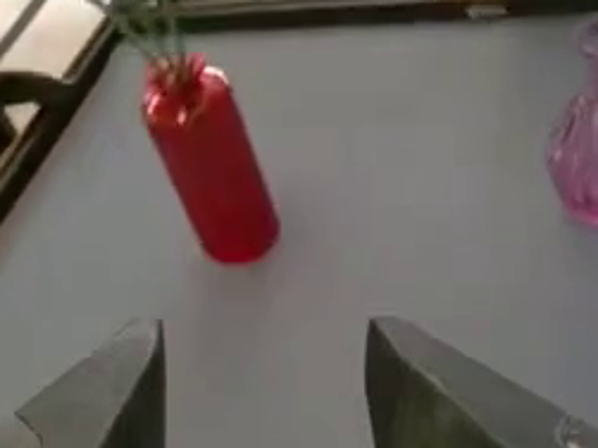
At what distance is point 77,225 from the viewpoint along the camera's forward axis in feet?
1.721

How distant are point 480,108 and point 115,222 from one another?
25.3 cm

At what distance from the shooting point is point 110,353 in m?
0.089

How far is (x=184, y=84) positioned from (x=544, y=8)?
0.298 metres

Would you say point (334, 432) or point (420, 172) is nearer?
point (334, 432)

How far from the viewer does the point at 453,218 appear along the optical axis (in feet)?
1.514

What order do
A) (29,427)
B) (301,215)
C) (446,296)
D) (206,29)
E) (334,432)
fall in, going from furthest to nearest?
(206,29) → (301,215) → (446,296) → (334,432) → (29,427)

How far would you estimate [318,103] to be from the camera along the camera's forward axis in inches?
22.00

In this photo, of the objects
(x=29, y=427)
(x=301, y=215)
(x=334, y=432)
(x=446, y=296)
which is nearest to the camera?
(x=29, y=427)

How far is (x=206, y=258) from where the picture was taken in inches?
18.85

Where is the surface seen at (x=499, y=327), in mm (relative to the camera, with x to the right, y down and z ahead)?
(99, 52, 406)

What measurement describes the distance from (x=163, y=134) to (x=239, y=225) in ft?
0.252

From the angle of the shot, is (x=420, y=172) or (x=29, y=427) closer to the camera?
(x=29, y=427)

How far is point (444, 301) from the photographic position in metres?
0.424

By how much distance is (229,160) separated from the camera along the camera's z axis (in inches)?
16.65

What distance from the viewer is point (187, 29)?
0.662m

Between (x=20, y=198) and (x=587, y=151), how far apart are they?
384mm

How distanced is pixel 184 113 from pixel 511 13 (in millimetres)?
290

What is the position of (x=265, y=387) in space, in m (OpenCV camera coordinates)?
(-0.019, 0.086, 0.409)

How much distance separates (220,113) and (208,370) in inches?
5.52

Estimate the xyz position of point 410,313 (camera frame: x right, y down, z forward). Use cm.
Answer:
(5.7, 4.7, 42.2)

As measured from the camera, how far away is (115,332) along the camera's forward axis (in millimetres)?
454

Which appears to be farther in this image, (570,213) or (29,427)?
(570,213)
